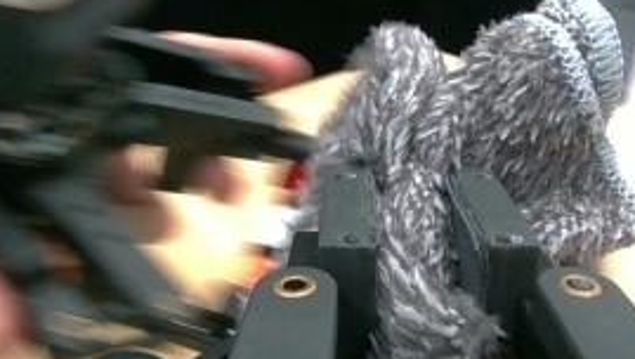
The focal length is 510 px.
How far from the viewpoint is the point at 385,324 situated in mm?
79

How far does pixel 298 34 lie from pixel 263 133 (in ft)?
3.98

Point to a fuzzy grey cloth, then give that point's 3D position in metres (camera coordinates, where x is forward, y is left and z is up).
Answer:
(489, 116), at (0.107, -0.037, 0.013)

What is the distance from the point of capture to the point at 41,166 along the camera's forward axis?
0.438ft

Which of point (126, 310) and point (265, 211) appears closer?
point (126, 310)

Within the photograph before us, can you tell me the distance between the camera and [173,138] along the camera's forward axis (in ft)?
0.56

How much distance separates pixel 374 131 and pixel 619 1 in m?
1.83

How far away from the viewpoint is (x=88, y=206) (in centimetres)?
13.3

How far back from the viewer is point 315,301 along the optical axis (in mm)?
68

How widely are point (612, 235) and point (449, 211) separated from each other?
0.05 meters

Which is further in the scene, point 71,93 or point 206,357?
point 71,93

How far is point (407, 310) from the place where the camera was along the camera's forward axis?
7.8cm

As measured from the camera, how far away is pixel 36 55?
0.12 metres

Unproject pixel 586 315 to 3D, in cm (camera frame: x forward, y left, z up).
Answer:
(6.2, -3.4, -1.7)

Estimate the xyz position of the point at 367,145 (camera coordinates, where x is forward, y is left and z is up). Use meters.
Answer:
(0.109, -0.011, 0.007)

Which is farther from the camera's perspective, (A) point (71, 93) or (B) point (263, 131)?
(B) point (263, 131)

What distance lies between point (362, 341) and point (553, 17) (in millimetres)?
89

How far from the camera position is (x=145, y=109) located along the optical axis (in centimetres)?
16.0
